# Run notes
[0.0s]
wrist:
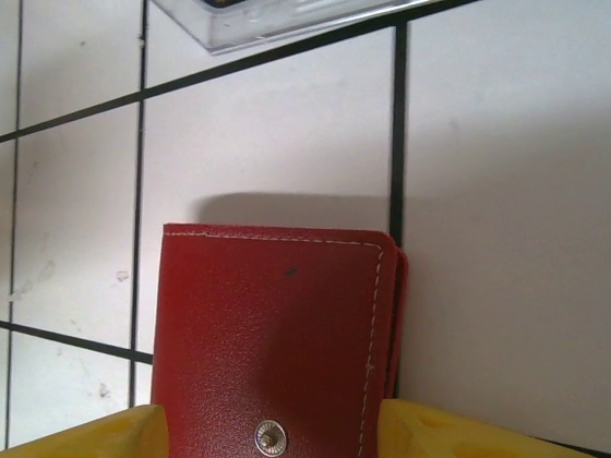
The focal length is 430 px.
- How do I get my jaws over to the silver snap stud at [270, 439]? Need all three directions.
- About 0.0 centimetres to the left, 0.9 centimetres down and 0.5 centimetres forward.
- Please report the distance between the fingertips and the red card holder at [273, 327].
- Something like 2.2 centimetres.
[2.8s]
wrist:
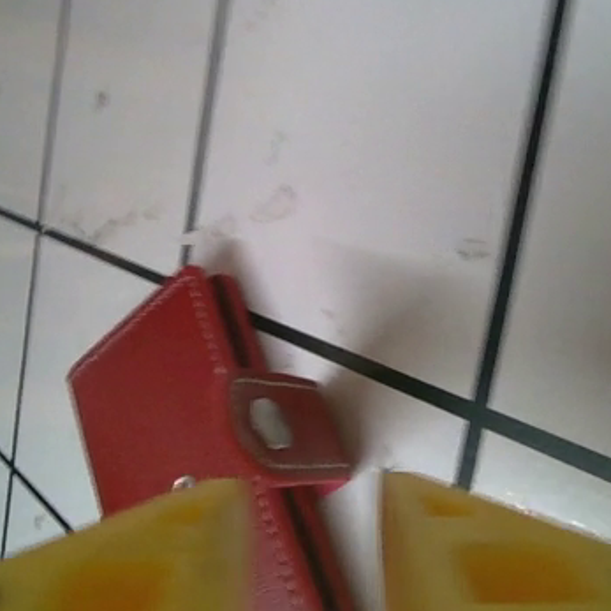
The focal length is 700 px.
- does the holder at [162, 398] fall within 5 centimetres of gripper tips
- No
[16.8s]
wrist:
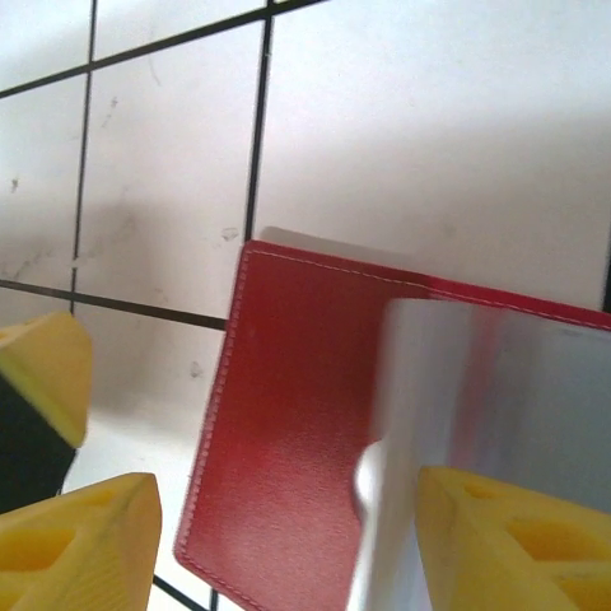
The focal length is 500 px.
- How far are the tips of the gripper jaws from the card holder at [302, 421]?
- It measures 4.8 centimetres.
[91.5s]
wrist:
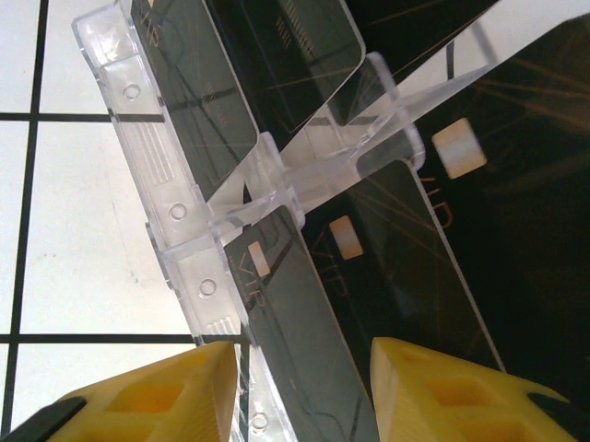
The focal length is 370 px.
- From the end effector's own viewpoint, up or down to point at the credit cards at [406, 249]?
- Up, in the camera frame.
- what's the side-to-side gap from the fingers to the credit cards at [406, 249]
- About 2.4 centimetres to the right.
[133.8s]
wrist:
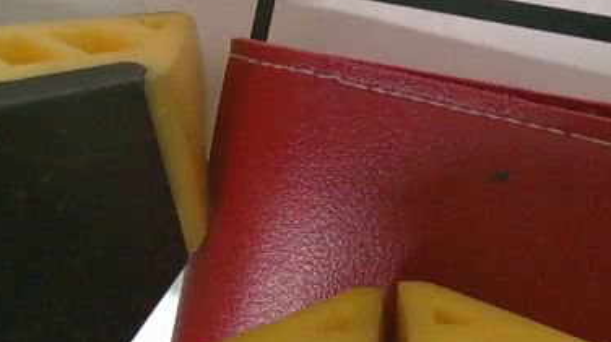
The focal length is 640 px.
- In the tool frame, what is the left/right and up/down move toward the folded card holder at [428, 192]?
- 0.5 centimetres to the right and 1.6 centimetres up, roughly.
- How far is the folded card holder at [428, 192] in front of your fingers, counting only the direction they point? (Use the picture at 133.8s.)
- 1.0 centimetres more.
